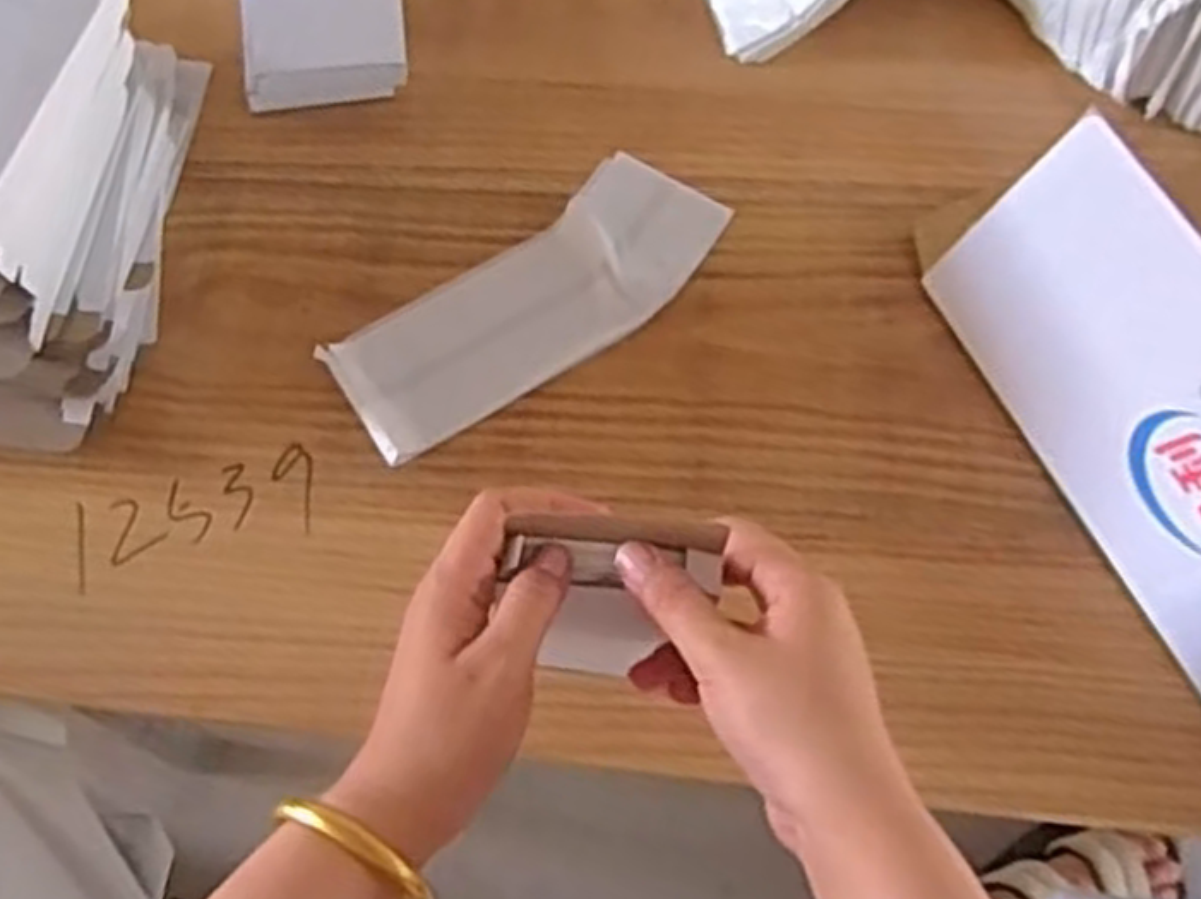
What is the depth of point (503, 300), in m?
0.650
